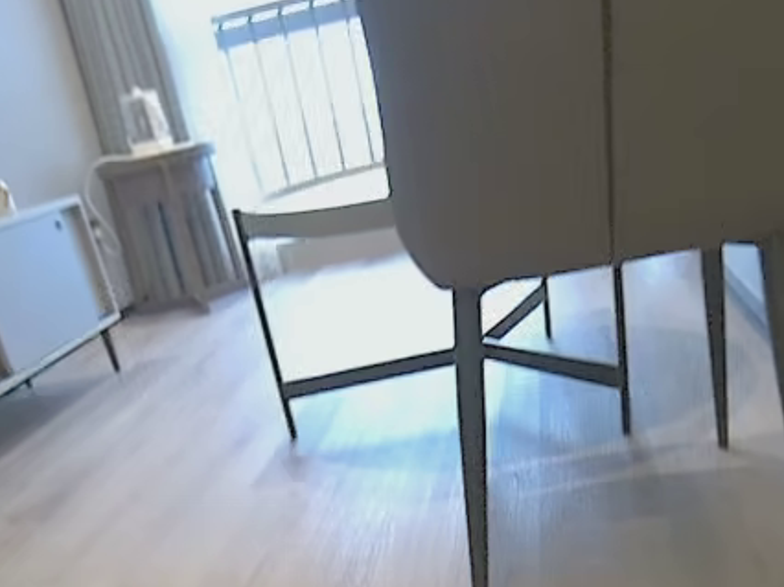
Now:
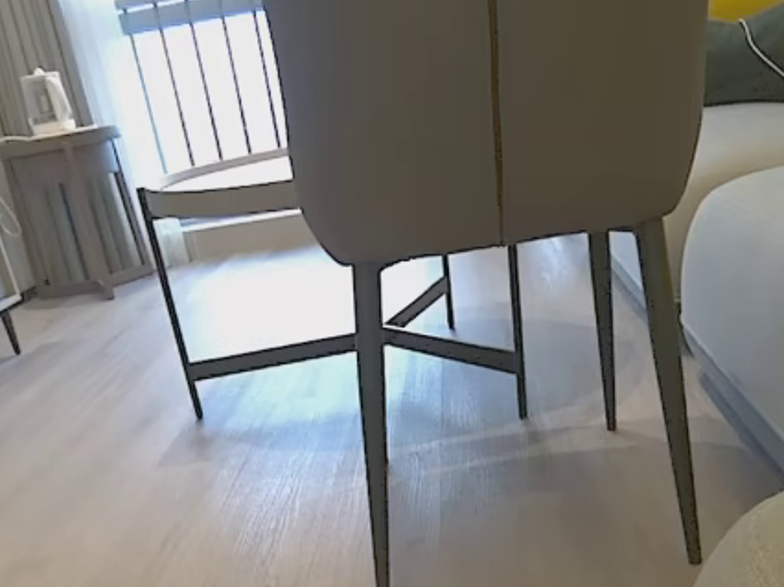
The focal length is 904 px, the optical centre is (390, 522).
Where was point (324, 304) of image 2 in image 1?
[417, 316]
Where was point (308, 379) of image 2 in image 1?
[403, 396]
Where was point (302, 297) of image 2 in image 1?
[395, 306]
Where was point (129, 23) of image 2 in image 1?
[225, 39]
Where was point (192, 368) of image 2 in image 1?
[286, 387]
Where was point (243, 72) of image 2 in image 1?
[338, 84]
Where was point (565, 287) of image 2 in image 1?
[671, 290]
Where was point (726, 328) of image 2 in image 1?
out of view
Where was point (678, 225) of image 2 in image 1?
out of view
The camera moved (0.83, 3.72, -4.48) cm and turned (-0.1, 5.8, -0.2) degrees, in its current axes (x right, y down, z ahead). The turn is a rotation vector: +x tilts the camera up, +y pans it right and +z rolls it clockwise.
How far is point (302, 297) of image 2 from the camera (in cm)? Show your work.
In image 1: (395, 306)
Lens distortion: small
Without the rotation = (395, 306) rotated by (0.1, -5.8, 0.2) degrees = (304, 303)
Disparity in y = 303 - 297 = 6 px, too small to triangulate
Estimated depth: about 276.4 cm
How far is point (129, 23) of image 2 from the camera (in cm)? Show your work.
In image 1: (225, 39)
Lens distortion: small
Without the rotation = (225, 39) rotated by (0.1, -5.8, 0.2) degrees = (130, 25)
Disparity in y = 25 - 23 = 2 px, too small to triangulate
Estimated depth: about 349.2 cm
